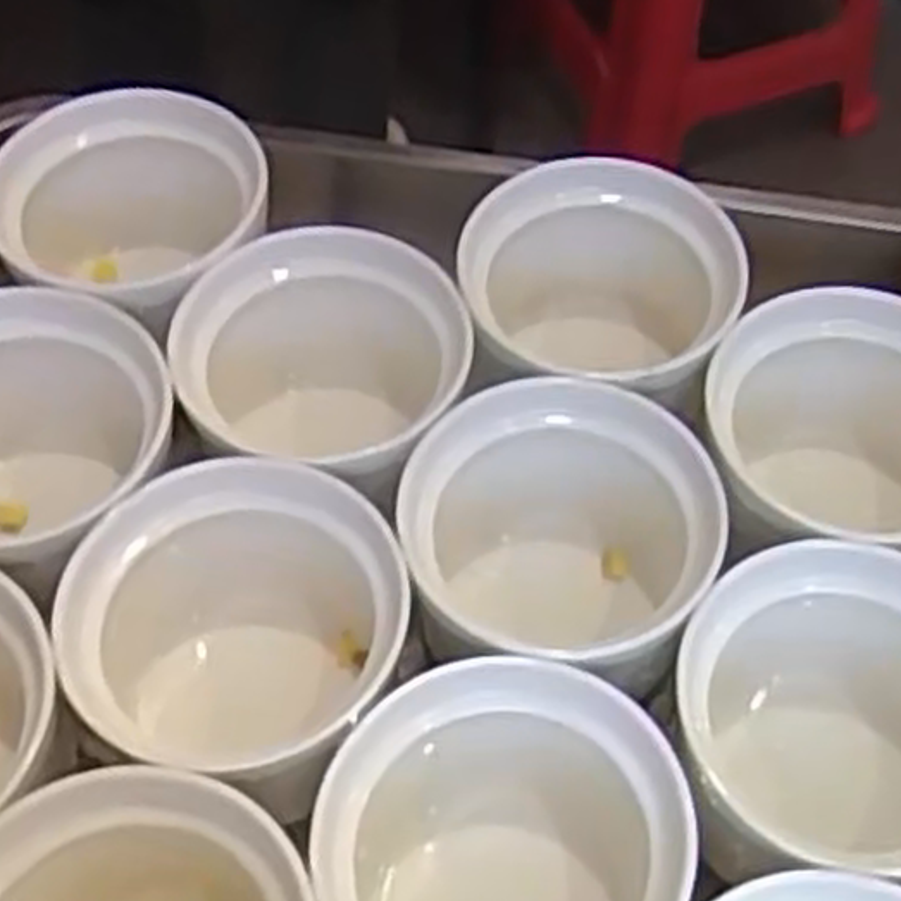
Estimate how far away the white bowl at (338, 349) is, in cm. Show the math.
Edge pixels: (179, 303), (461, 394)
Physical span ≈ 10.2 cm
Apparent span = sqrt((461 - 179)^2 + (394 - 303)^2) = 296 px
Focal length ≈ 1350 px
Distance from the camera = focal length * physical span / apparent span = 1350 * 10.2 / 296 = 46.5 cm
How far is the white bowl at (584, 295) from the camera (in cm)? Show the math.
Edge pixels: (455, 277), (749, 277)
Physical span ≈ 10.7 cm
Apparent span = 749 - 455 = 294 px
Distance from the camera = focal length * physical span / apparent span = 1350 * 10.7 / 294 = 49.1 cm
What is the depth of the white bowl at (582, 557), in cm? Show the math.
Edge pixels: (397, 538), (728, 538)
Physical span ≈ 10.6 cm
Apparent span = 728 - 397 = 331 px
Distance from the camera = focal length * physical span / apparent span = 1350 * 10.6 / 331 = 43.2 cm
